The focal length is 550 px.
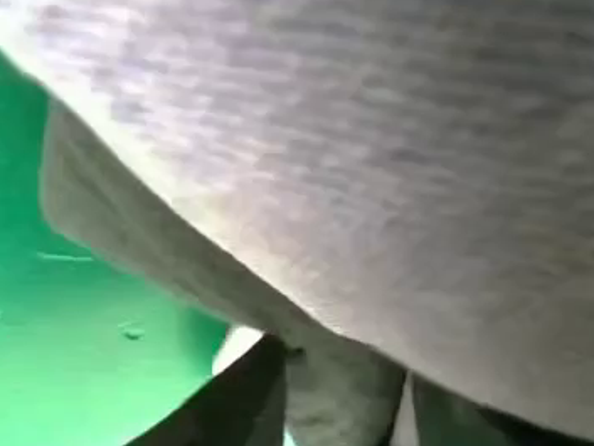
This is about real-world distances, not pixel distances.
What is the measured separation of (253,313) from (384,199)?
0.05 metres

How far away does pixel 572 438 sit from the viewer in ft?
0.20

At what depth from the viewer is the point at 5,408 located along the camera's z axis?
116 millimetres

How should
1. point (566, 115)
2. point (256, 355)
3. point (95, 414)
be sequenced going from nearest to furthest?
1. point (566, 115)
2. point (256, 355)
3. point (95, 414)

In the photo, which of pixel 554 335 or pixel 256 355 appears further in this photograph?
pixel 256 355

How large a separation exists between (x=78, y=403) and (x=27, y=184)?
5.3cm

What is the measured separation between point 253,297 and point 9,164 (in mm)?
54

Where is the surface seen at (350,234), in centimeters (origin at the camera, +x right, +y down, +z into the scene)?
(0.6, 0.1, 6.0)

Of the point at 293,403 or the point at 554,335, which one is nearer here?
the point at 554,335

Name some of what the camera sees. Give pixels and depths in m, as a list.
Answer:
- cloth [328,440]: 0.107 m

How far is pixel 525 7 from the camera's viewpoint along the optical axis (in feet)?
0.14

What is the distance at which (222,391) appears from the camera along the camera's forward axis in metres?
0.07

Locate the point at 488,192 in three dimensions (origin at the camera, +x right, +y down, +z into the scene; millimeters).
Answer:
(18, -3, 52)

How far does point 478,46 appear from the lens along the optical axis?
0.05 m

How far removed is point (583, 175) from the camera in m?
0.05

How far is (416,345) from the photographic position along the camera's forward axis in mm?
67

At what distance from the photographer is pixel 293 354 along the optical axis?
3.96 inches

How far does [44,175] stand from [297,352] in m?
0.06
